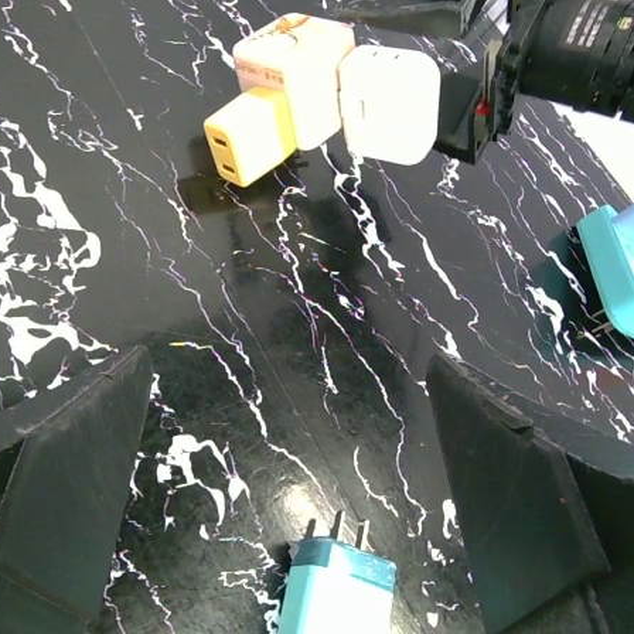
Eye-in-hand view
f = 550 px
With respect to the white adapter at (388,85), is the yellow plug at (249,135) on the right or the left as seen in the photo?
Left.

The gripper's maximum opening is 2.7 centimeters. Is the white adapter narrow enough to go between the fingers?
No.

Is the width of the yellow plug over 2.6 centimeters?
Yes.

